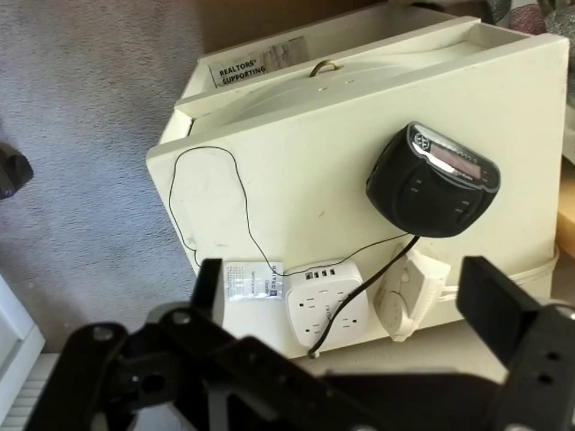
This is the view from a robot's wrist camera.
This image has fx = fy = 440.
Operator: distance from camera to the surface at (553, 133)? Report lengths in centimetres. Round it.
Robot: 50 centimetres or so.
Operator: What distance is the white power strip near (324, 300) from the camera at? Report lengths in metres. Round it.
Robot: 0.55 metres from the camera.
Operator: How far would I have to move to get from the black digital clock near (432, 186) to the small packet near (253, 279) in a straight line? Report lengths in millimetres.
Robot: Roughly 248 millimetres in a straight line.
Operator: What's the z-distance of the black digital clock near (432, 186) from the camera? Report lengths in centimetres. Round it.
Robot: 46 centimetres, roughly.
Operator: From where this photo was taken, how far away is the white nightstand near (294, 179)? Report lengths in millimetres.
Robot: The white nightstand near (294, 179) sits about 505 millimetres away.
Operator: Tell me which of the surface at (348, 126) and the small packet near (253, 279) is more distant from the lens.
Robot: That's the small packet near (253, 279).
